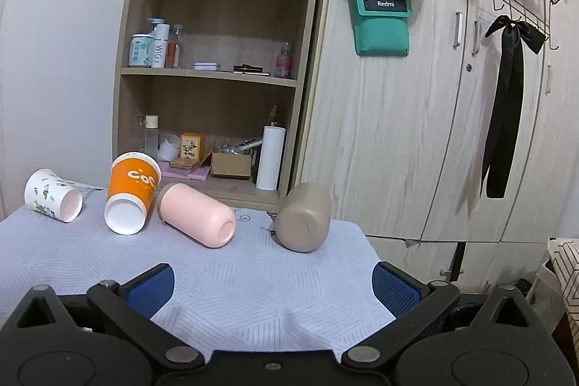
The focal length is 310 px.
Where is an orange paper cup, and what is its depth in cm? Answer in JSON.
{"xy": [135, 171], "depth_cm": 42.7}
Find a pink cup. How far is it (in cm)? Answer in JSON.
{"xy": [204, 218], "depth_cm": 38.5}
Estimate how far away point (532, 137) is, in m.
0.710
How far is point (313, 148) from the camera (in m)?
0.707
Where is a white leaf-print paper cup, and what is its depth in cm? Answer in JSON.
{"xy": [50, 195], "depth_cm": 35.9}
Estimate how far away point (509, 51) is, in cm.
51.6
